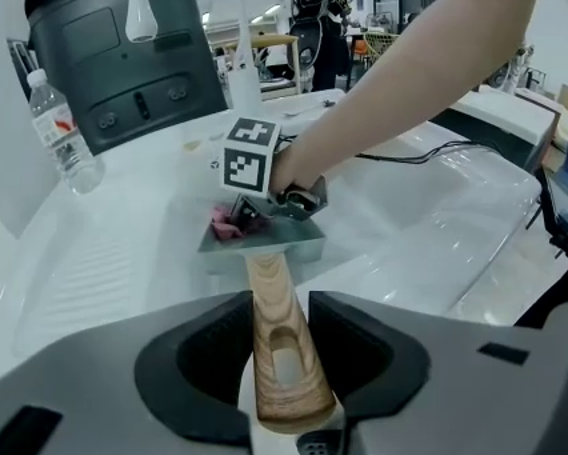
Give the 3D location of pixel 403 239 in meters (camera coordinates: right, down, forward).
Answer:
(0.099, 0.012, 0.155)

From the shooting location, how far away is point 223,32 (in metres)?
3.786

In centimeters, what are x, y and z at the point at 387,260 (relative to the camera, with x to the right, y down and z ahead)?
(7.8, 2.7, 14.5)

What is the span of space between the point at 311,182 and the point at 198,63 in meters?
0.587

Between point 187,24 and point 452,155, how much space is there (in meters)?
0.759

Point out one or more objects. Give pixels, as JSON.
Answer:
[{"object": "water bottle", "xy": [63, 138]}]

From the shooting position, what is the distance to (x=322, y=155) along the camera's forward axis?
224 mm

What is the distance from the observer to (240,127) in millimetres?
228

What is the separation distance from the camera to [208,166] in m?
0.351

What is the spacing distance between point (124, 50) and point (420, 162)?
2.508 ft

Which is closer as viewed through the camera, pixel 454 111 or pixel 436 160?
pixel 436 160

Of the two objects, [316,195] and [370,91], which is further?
[316,195]

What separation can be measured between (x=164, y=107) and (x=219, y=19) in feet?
19.532

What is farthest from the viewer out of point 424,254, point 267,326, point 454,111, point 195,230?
point 454,111

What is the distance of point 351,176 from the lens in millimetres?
369

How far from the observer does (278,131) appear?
0.759 ft

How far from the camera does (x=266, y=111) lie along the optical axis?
1.273 feet

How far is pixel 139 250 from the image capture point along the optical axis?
23.5 centimetres
